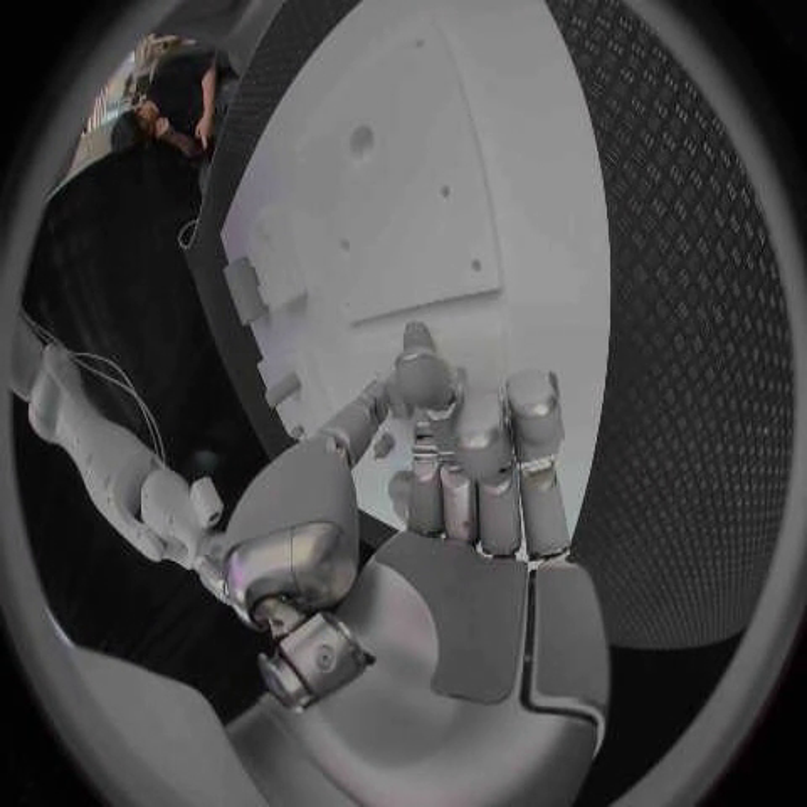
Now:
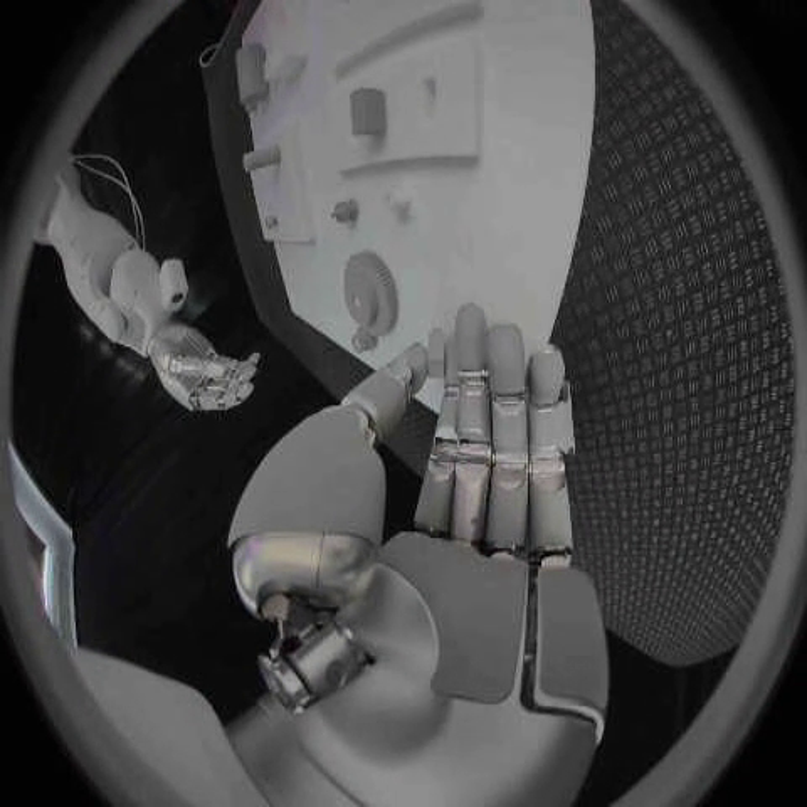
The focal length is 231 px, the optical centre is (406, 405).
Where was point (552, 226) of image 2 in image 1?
[578, 416]
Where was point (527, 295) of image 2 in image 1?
[561, 469]
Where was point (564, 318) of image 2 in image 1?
[593, 471]
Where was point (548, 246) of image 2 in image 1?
[576, 431]
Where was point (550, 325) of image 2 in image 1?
[584, 483]
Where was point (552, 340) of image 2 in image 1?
[585, 487]
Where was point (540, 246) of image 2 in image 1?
[569, 433]
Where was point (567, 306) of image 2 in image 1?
[595, 463]
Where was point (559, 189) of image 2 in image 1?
[581, 385]
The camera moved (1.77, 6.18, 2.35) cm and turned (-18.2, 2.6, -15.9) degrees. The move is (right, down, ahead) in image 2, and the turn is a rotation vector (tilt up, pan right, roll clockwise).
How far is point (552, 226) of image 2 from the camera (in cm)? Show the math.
Match in image 1: (578, 416)
Lens distortion: too large to triangulate
Depth: about 8.1 cm
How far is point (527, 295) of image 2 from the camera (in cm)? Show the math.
Match in image 1: (561, 469)
Lens distortion: too large to triangulate
Depth: about 10.7 cm
